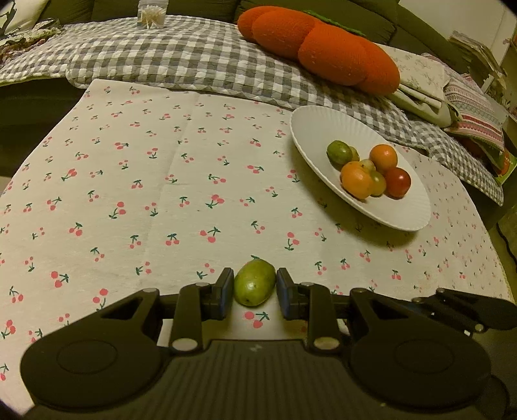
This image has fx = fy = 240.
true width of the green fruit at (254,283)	27 mm
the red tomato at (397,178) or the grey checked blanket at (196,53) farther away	the grey checked blanket
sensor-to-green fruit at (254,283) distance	155 mm
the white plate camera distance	290 mm
